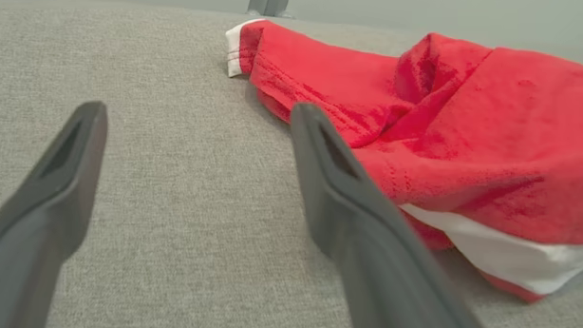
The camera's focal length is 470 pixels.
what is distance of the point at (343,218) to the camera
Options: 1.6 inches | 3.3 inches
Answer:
3.3 inches
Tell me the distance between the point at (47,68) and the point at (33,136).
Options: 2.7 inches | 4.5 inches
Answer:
2.7 inches
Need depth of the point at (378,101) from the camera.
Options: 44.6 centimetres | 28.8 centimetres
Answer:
28.8 centimetres
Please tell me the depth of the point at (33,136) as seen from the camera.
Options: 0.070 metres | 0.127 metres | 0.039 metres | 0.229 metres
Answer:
0.229 metres
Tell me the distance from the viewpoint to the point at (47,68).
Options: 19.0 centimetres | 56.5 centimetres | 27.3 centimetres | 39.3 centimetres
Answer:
27.3 centimetres
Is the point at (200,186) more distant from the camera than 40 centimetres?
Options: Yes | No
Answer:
No
